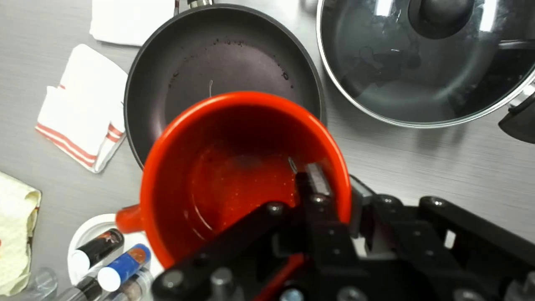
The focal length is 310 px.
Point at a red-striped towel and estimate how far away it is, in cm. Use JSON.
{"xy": [79, 117], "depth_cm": 55.0}
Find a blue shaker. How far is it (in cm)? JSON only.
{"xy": [125, 265], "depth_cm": 48.7}
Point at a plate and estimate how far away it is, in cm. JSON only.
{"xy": [92, 224], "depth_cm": 57.3}
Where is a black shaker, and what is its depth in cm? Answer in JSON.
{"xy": [100, 247], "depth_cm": 51.7}
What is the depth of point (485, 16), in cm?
41.0
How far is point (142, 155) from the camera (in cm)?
50.7
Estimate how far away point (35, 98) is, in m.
0.587
